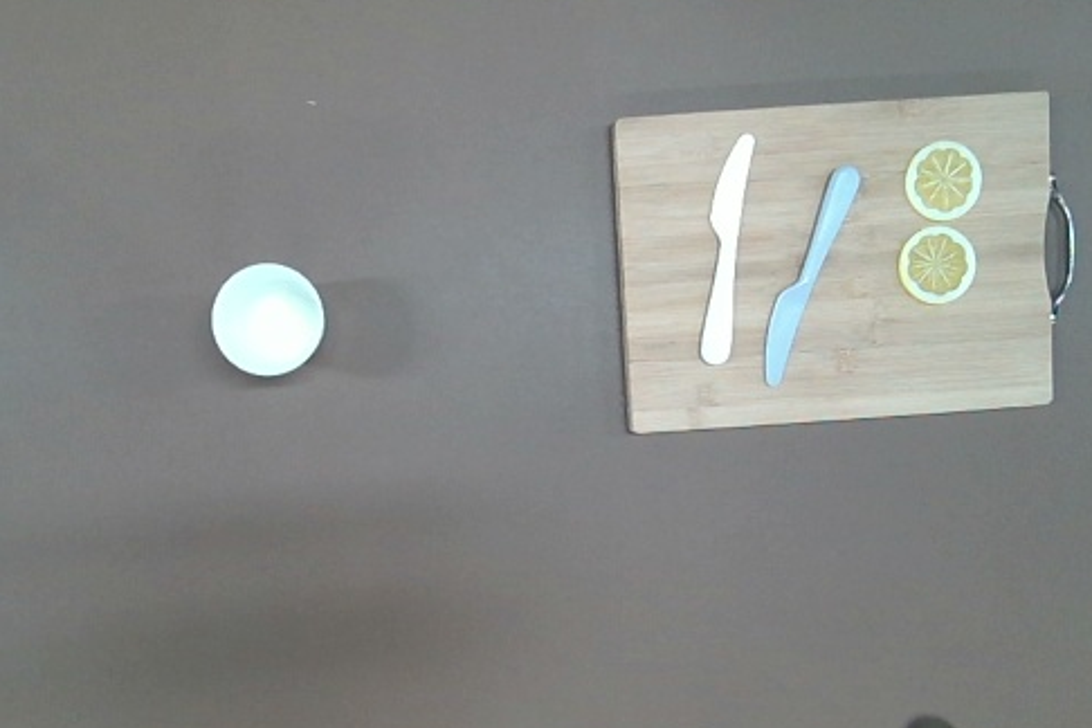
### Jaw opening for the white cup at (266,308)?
~0.077 meters

